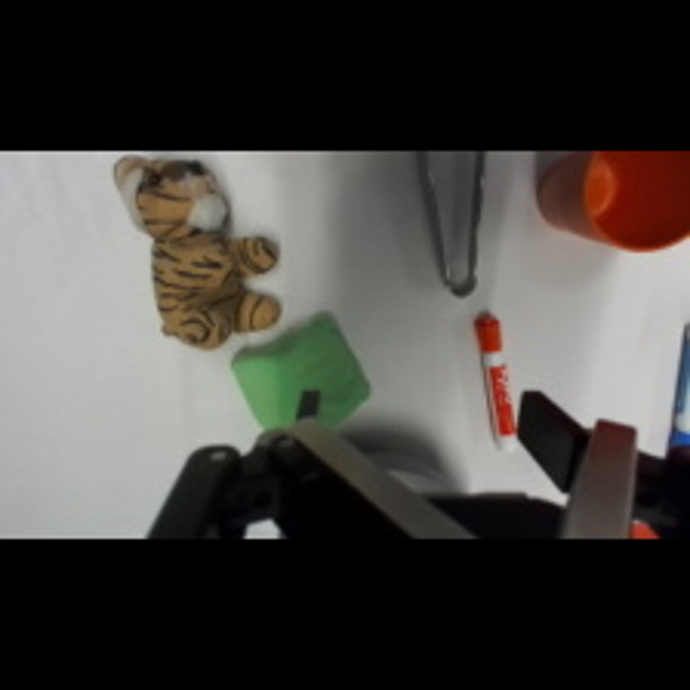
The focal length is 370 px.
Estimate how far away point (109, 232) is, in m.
0.303
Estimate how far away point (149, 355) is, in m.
0.335
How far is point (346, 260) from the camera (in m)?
0.307
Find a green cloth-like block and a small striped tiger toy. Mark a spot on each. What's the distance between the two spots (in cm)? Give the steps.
Green cloth-like block: pixel (275, 377), depth ≈ 29.1 cm
Small striped tiger toy: pixel (201, 297), depth ≈ 26.6 cm
Difference across the image ≈ 7.6 cm
Depth difference = 29.1 - 26.6 = 2.5 cm
Straight-line distance = √(difference across the image² + depth difference²) = √(7.6² + 2.5²) = 8.0 cm
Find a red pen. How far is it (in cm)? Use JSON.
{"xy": [488, 328], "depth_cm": 30.9}
